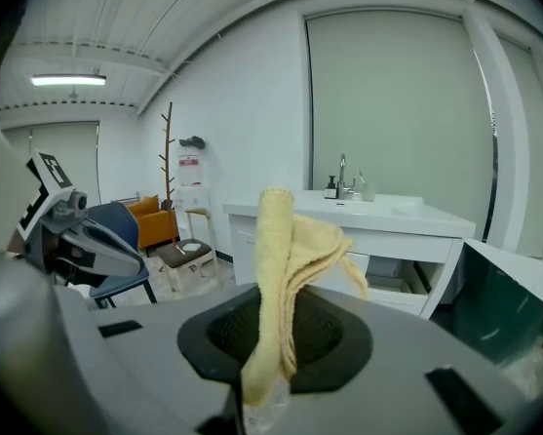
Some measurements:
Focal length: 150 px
**Question:** depth from camera for the surface at [278, 175]
(Unit: centimeters)
**Answer:** 110.9 cm

**Question:** Work out how far the faucet is from the camera's viewpoint. (Unit: centimeters)
If something is missing from the image, reply 'none'.
**Answer:** 80.5 cm

**Question:** Along the viewing direction, how far away is the surface at [206, 164] in centimeters?
**Answer:** 150.1 cm

